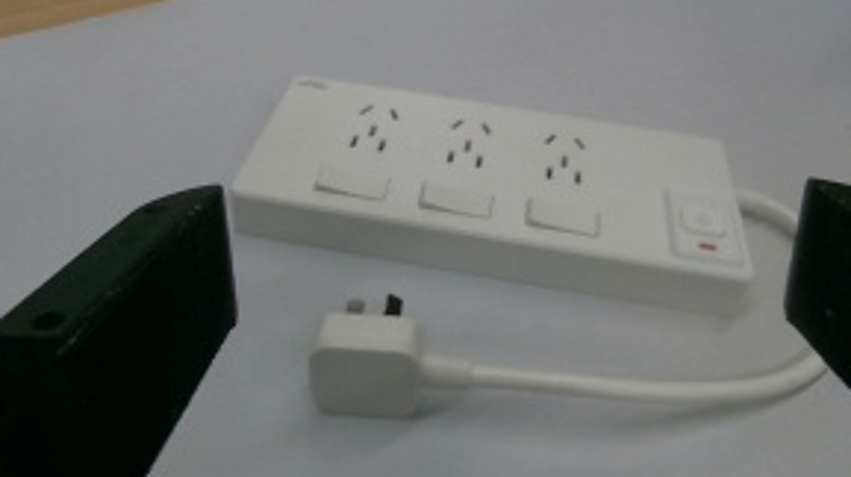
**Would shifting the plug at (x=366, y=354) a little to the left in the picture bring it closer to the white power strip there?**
No.

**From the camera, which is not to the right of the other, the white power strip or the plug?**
The plug.

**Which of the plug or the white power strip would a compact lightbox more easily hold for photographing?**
The plug.

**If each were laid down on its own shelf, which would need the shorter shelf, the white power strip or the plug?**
The plug.

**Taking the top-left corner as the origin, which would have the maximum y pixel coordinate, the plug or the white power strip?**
The plug.

